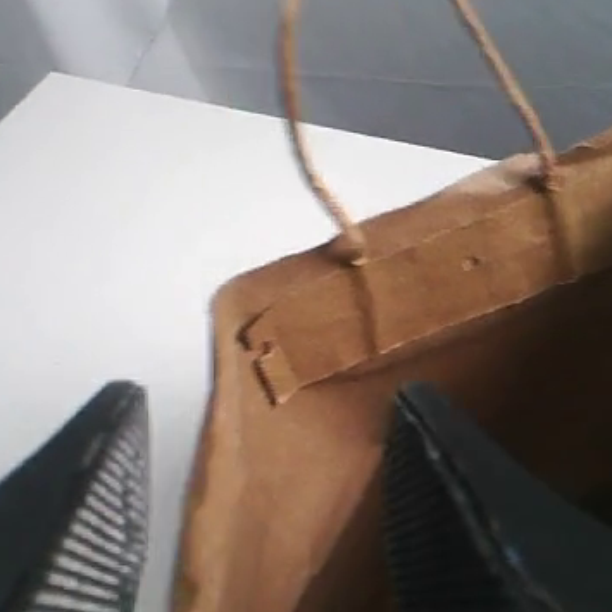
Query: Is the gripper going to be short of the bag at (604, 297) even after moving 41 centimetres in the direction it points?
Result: nope
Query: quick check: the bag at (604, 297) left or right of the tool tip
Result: right
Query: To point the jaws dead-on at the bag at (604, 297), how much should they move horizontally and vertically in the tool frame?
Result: 13.1 centimetres to the right and 5.5 centimetres down
